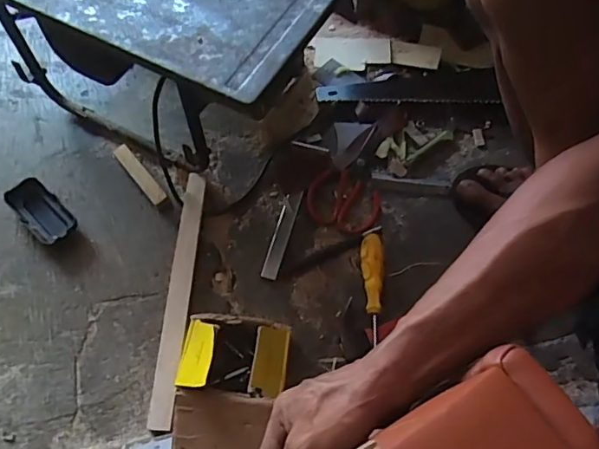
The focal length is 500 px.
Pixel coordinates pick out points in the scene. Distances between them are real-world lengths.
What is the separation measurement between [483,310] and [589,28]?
22.1 cm

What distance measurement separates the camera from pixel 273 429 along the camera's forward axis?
38.7 centimetres

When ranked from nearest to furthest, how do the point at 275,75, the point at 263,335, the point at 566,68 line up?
1. the point at 566,68
2. the point at 275,75
3. the point at 263,335

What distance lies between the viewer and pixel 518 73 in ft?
1.276

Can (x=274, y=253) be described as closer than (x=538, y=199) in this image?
No

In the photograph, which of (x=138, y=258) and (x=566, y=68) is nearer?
(x=566, y=68)

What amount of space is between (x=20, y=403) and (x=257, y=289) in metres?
0.303

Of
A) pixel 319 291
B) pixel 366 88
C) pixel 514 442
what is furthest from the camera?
pixel 366 88

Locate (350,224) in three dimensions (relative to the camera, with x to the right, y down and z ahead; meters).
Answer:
(0.070, 0.001, 0.683)

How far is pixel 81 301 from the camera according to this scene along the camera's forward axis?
0.631 meters

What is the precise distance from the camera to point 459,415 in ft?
0.953

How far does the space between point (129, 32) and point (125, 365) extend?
1.239 ft

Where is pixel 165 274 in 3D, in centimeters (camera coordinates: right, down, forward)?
(-17.3, 6.4, 64.4)

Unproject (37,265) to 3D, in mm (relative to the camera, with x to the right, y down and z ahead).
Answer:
(-341, 54, 649)

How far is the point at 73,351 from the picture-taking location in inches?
23.81

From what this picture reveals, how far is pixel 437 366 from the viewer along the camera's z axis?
36.0 centimetres

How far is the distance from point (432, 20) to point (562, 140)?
523mm

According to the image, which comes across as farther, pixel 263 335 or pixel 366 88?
pixel 366 88

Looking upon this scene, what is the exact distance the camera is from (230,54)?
49.6 centimetres

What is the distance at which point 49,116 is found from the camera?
755 mm

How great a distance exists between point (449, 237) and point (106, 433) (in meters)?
0.483

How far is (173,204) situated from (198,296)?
5.25 inches

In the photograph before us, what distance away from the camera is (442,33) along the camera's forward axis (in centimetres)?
84.6
